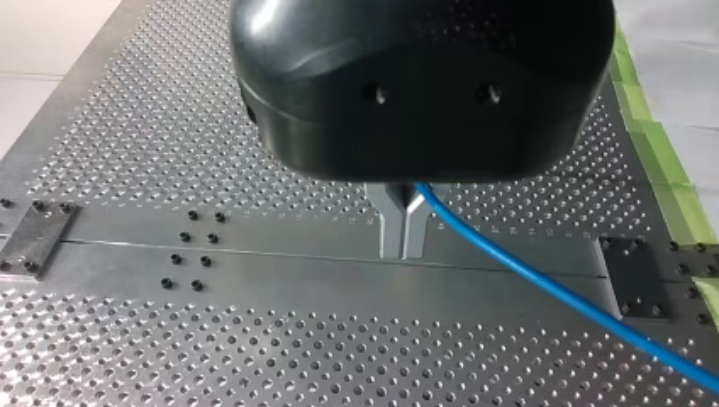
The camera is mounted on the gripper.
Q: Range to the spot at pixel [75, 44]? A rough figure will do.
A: Approximately 79cm.
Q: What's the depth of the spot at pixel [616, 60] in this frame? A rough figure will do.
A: I'd say 80cm.
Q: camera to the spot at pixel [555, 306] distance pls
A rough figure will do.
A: Around 51cm.
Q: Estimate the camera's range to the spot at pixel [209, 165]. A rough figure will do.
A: Somewhere near 63cm.
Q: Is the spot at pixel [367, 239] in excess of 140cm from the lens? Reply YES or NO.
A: NO
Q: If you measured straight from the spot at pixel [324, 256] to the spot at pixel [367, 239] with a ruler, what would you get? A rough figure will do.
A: That's roughly 5cm.
